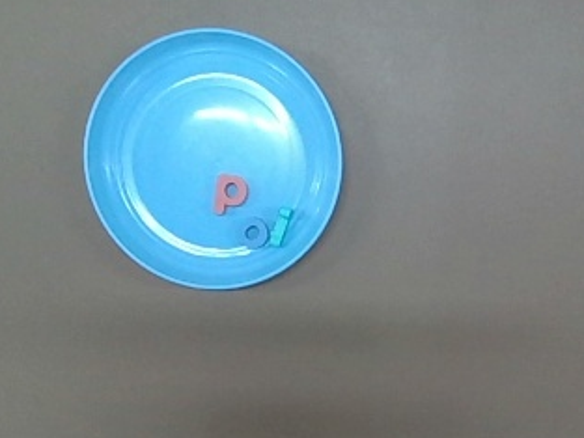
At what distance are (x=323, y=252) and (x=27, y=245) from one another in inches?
9.52

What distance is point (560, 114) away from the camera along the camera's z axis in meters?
0.572

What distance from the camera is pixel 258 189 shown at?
1.917 feet

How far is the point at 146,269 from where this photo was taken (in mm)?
578

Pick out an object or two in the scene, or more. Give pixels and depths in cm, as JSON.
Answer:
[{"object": "blue plate", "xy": [163, 116], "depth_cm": 58.5}]

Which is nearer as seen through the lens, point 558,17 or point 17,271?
point 558,17

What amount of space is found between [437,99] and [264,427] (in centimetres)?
30.5

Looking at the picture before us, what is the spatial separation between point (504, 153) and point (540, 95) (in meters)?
0.053

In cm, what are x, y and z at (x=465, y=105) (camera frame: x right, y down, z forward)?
(13.8, -9.0, 57.6)

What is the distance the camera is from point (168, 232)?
59.0 cm

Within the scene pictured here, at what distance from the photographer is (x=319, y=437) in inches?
23.54

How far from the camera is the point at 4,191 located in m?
0.604

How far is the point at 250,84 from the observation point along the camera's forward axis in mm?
579

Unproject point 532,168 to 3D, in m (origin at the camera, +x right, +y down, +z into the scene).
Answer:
(0.194, -0.040, 0.576)

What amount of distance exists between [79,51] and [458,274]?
349 mm

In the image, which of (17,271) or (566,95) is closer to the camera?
(566,95)

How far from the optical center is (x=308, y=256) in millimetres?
590
